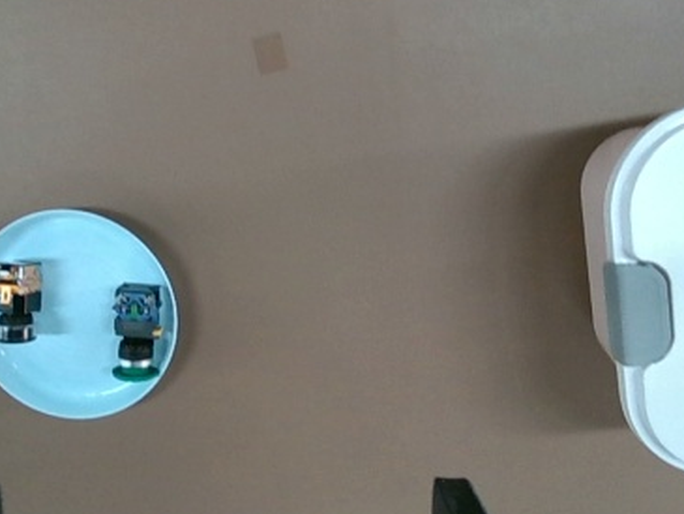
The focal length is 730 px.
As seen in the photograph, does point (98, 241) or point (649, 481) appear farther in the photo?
point (649, 481)

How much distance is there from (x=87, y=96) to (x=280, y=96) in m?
0.160

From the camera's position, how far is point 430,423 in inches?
25.30

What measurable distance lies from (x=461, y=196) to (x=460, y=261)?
0.179ft

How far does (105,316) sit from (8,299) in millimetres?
82

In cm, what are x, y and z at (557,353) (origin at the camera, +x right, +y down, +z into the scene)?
(17.8, 8.0, 63.0)

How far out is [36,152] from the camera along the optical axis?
0.585m

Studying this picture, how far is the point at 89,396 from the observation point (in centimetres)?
62.7

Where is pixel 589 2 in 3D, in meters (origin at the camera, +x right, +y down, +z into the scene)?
(0.189, -0.195, 0.567)

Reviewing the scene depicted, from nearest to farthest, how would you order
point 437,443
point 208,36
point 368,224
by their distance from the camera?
point 208,36 < point 368,224 < point 437,443

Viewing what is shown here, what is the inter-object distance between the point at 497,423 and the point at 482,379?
0.041 m

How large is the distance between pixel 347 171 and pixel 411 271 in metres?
0.098

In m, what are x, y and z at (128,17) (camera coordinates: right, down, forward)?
(-0.172, -0.192, 0.562)

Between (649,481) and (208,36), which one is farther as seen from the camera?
(649,481)

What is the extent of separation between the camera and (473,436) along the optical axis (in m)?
0.646

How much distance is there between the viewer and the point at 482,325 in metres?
0.624

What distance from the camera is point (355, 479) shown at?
65.4 centimetres

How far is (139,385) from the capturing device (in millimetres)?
618

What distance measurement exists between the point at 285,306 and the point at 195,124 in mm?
170

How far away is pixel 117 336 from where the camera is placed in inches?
24.37

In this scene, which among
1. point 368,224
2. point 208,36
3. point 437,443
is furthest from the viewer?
point 437,443

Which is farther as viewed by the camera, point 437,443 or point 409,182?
point 437,443

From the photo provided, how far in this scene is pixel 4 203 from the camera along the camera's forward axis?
594 millimetres
